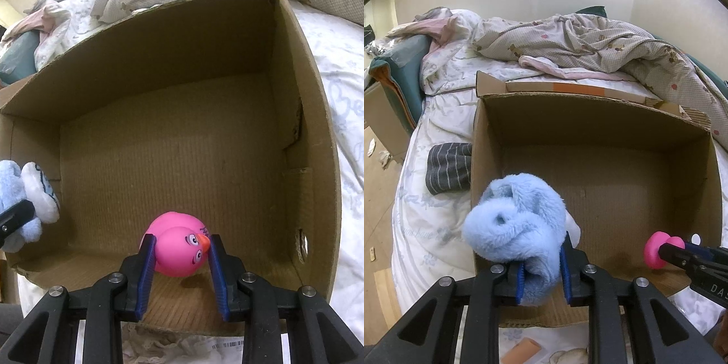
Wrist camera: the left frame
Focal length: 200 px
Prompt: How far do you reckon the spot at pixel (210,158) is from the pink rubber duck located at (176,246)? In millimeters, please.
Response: Looks like 97 millimeters.

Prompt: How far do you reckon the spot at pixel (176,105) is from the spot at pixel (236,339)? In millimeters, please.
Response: Looks like 231 millimeters.

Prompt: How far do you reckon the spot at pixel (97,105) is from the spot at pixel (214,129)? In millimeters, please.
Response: Looks like 142 millimeters.

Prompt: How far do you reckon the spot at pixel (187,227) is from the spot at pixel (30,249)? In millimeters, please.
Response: Looks like 203 millimeters.

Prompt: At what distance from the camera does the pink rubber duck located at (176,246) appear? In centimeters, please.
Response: It's roughly 10.7 centimeters from the lens.

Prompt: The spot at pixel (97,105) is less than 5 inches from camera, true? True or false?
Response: False

